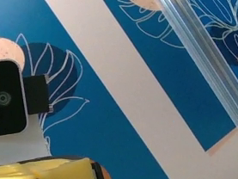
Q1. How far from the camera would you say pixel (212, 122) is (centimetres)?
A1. Depth: 82.7 centimetres.

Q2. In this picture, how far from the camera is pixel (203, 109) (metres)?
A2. That's 0.822 metres.

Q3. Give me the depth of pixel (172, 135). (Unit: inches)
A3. It's about 31.2 inches away.

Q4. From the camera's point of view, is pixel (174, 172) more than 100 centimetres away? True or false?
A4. false

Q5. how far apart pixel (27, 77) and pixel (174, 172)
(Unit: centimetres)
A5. Best guess: 65.2 centimetres.

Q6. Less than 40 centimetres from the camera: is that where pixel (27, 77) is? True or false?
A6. true

